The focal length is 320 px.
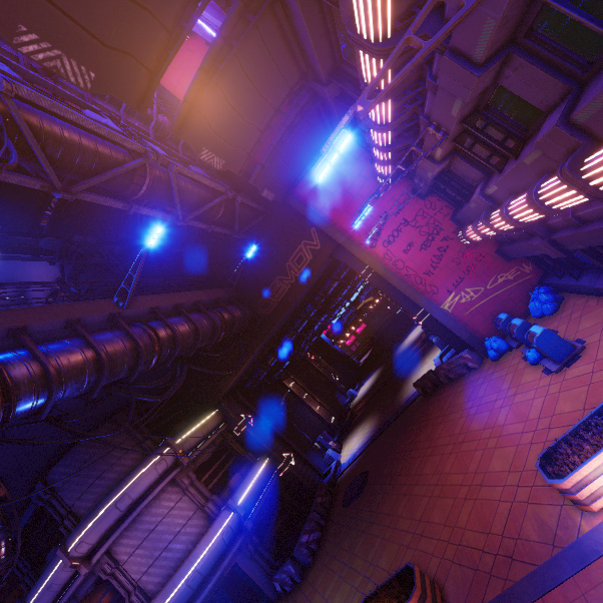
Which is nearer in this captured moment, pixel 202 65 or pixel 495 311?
pixel 202 65

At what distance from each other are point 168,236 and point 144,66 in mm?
13344

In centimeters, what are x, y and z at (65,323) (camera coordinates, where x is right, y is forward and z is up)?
(-702, 940, -65)

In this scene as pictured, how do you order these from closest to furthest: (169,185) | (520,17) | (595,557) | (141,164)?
(520,17), (595,557), (141,164), (169,185)

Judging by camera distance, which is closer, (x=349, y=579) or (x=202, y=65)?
(x=202, y=65)

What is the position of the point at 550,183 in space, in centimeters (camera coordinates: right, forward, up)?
(493, 649, 232)

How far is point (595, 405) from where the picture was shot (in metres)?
8.05

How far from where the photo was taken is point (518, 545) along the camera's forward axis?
23.1 ft

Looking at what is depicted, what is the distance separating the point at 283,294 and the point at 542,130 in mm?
14809

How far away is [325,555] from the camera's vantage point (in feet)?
47.3

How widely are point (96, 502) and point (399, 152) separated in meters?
20.4

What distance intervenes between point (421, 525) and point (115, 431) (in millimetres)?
10075

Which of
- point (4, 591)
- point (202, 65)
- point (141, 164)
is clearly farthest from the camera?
point (4, 591)

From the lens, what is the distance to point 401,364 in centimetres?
2839

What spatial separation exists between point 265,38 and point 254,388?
21731 mm

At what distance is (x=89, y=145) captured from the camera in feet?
28.6

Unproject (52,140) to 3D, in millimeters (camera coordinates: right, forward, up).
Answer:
(-6061, 7772, 3899)

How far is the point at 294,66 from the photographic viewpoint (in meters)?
10.5

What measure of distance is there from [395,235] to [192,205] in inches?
374

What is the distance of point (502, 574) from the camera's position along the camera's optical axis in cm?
686

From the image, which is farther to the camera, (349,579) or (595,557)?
(349,579)

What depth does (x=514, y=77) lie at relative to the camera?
5.96m

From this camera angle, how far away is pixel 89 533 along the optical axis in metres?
13.9
